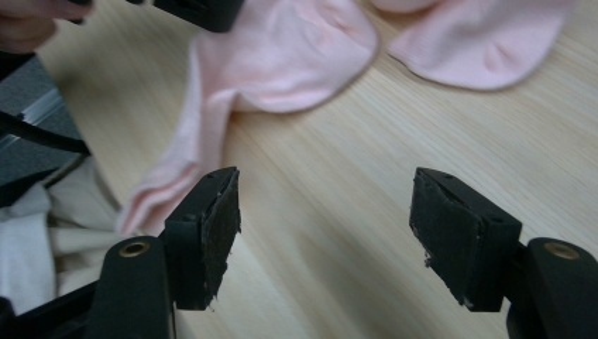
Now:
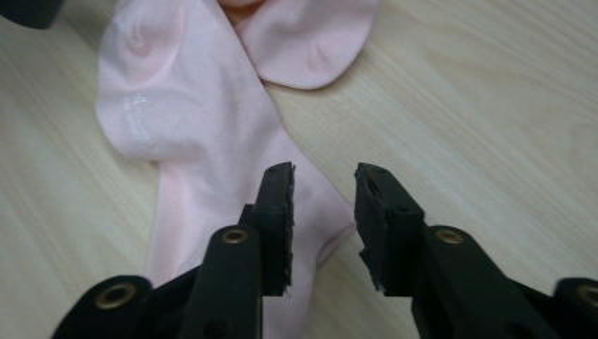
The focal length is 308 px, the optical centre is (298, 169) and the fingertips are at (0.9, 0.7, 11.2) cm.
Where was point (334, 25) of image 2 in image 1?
[518, 23]
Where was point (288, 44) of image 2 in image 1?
[463, 45]
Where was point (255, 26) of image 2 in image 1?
[433, 28]
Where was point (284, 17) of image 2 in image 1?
[467, 18]
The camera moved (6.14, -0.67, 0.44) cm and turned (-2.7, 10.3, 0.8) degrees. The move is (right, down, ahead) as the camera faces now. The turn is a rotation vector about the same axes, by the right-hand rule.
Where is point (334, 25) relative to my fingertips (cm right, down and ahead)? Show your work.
Same point in image 1: (518, 23)
Lens distortion: small
Without the rotation = (518, 23) rotated by (2.7, -10.3, -0.8) degrees = (445, 18)
Parallax in x = 445 - 334 = 111 px
Pixels from centre = 445 - 298 = 147 px
Depth = (focal length · move right - pixels from centre · move ahead) / parallax = (308 · 6.14 - 147 · 0.44) / 111 = (1891.12 - 64.68) / 111 = 1826.44 / 111 = 16.5 cm
Right of the camera = (x - centre x) · depth / focal length = (334 - 298) · 16.5 / 308 = 1.9 cm
Down from the camera = (y - centre y) · depth / focal length = (25 - 169) · 16.5 / 308 = -7.7 cm
Offset = (right, down, depth) - fingertips = (1.9, -7.7, 16.5) - (0.9, 0.7, 11.2) = (1.0, -8.4, 5.3) cm
Between the fingers? no
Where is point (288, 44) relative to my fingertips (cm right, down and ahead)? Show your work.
Same point in image 1: (463, 45)
Lens distortion: small
Without the rotation = (463, 45) rotated by (2.7, -10.3, -0.8) degrees = (398, 36)
Parallax in x = 398 - 288 = 110 px
Pixels from centre = 398 - 298 = 100 px
Depth = (focal length · move right - pixels from centre · move ahead) / parallax = (308 · 6.14 - 100 · 0.44) / 110 = (1891.12 - 44) / 110 = 1847.12 / 110 = 16.8 cm
Right of the camera = (x - centre x) · depth / focal length = (288 - 298) · 16.8 / 308 = -0.5 cm
Down from the camera = (y - centre y) · depth / focal length = (44 - 169) · 16.8 / 308 = -6.8 cm
Offset = (right, down, depth) - fingertips = (-0.5, -6.8, 16.8) - (0.9, 0.7, 11.2) = (-1.4, -7.5, 5.6) cm
Between the fingers? no
